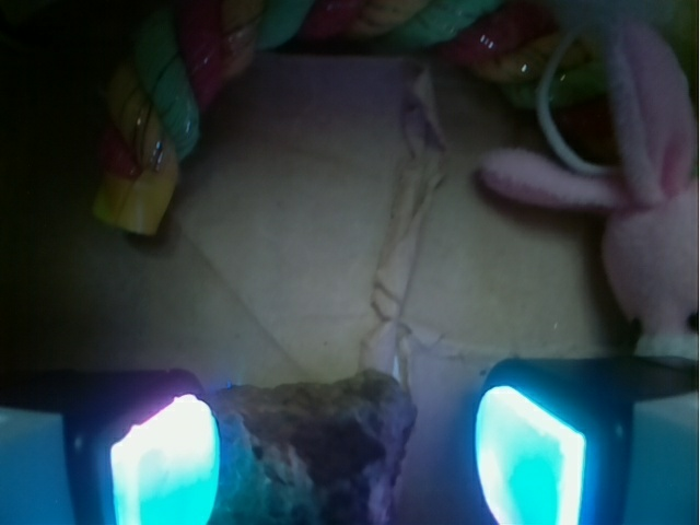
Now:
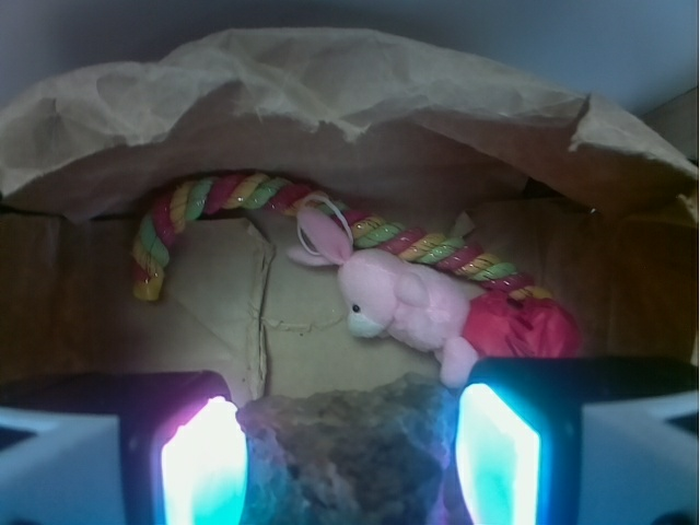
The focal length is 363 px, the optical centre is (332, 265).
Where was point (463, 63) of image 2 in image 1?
out of view
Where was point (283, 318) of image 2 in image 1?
[448, 329]
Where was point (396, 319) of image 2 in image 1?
out of view
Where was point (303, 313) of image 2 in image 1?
[495, 322]
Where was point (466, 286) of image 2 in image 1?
out of view
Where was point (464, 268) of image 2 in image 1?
out of view
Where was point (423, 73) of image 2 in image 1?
out of view
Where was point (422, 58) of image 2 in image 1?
out of view
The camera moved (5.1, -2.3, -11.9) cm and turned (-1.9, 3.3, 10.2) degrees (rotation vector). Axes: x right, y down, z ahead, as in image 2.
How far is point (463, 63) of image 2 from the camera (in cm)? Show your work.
Same point in image 1: out of view, so can't triangulate
Depth by eye: about 10.6 cm
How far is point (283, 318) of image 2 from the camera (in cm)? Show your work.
Same point in image 1: (448, 329)
Lens distortion: small
Without the rotation = (448, 329) rotated by (1.9, -3.3, -10.2) degrees = (433, 297)
Disparity in x = 433 - 283 = 150 px
Pixels from centre = 433 - 332 = 101 px
Depth = (focal length * move right - pixels from centre * move ahead) / disparity = (363 * 5.1 - 101 * (-11.9)) / 150 = (1851.3 - (-1201.9)) / 150 = 3053.2 / 150 = 20.4 cm
